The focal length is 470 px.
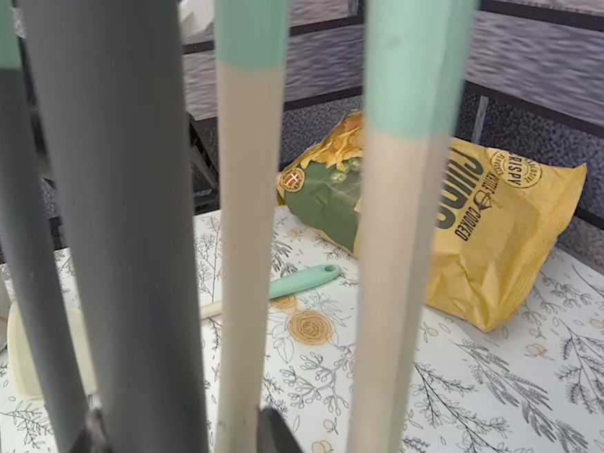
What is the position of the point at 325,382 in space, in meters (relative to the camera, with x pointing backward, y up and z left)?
(-0.399, -0.112, -0.013)

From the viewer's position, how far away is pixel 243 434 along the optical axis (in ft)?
0.346

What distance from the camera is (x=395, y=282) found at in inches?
3.41

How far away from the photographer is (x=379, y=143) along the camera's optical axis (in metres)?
0.075

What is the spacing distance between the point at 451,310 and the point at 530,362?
0.061 metres

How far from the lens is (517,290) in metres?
0.459

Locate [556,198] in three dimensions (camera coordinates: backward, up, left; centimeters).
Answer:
(-52.9, 3.0, -23.3)

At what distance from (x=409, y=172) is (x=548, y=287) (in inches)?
19.10

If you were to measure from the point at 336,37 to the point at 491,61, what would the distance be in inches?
7.01

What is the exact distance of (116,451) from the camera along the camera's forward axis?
8.0 centimetres

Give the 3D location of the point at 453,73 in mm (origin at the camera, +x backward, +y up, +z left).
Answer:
(-70, 20, -20)

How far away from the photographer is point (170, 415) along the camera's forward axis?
7.6cm

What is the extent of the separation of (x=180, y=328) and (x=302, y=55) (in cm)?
57.5

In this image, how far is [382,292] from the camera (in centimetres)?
8.8

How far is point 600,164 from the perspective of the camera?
1.804ft

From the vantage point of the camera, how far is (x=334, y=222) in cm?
50.7

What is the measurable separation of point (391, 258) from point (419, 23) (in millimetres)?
35
